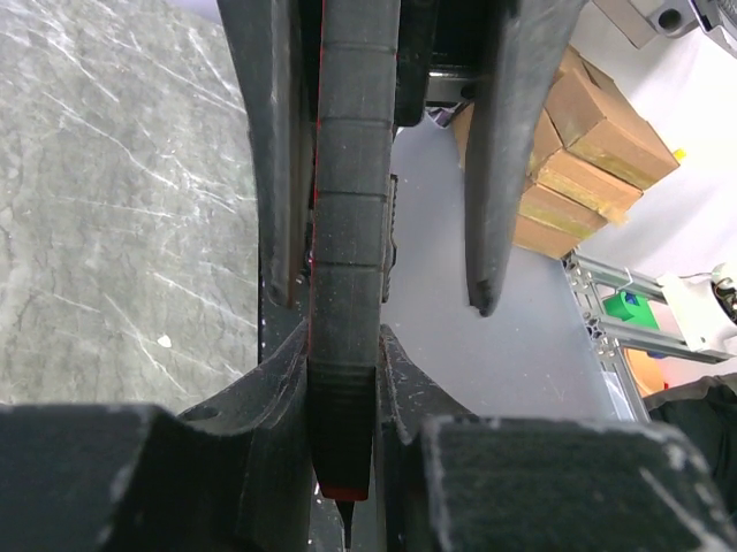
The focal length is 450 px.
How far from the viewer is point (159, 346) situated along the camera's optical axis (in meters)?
0.335

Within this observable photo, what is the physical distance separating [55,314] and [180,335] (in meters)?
0.083

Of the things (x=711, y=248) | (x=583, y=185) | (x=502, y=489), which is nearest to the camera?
(x=502, y=489)

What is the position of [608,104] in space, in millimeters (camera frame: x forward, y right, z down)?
(555, 300, -218)

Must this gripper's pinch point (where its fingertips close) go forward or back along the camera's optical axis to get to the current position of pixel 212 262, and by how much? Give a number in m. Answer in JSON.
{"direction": "forward", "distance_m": 0.245}

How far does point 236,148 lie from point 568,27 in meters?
0.425

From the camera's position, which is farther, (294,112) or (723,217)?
(723,217)

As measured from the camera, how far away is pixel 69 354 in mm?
301

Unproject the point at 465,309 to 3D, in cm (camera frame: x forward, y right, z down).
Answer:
(54.3, 11.9, 3.7)

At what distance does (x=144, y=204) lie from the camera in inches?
15.18

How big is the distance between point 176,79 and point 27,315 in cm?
29.8

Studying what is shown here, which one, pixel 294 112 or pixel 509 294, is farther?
pixel 509 294

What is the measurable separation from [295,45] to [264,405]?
83mm

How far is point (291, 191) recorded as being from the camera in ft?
0.361

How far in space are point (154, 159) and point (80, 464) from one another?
43.8 centimetres

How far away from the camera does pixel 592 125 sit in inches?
19.86

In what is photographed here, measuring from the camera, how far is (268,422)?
0.070 metres

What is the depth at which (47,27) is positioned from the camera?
42.0 centimetres

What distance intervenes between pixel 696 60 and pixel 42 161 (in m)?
1.009

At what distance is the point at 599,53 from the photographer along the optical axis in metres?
0.731

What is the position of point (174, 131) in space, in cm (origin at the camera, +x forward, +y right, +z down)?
(44.1, -19.0, -14.5)

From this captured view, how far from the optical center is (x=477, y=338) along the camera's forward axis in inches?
20.85

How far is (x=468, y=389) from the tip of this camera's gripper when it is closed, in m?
0.365

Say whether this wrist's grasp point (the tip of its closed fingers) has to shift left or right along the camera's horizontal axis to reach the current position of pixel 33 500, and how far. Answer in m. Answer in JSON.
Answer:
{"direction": "left", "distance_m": 0.017}

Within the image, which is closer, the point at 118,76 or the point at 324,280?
the point at 324,280

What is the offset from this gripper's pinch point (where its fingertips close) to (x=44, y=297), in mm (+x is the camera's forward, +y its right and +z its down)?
(160, -218, -5)

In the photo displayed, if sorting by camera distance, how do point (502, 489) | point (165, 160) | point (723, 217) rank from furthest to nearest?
point (723, 217) → point (165, 160) → point (502, 489)
